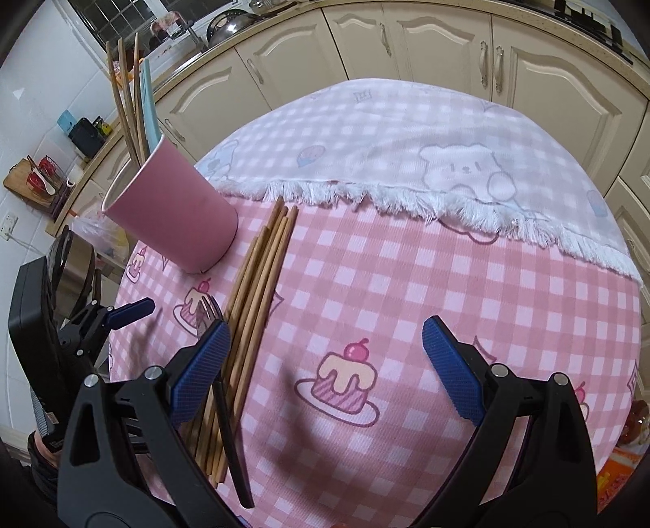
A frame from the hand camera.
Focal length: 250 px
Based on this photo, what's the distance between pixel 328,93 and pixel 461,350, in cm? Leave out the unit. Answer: 32.5
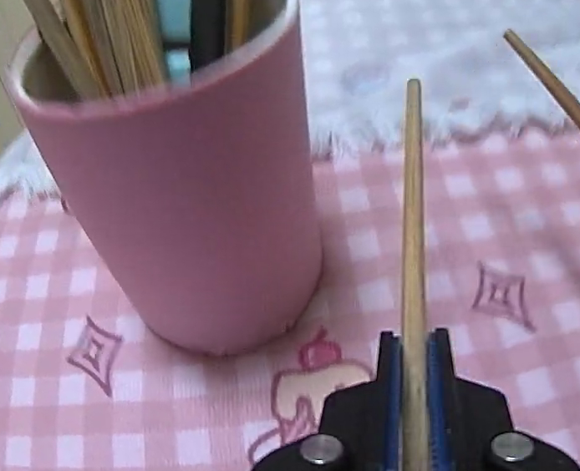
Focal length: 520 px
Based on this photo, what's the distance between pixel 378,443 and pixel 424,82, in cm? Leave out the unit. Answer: 22.2
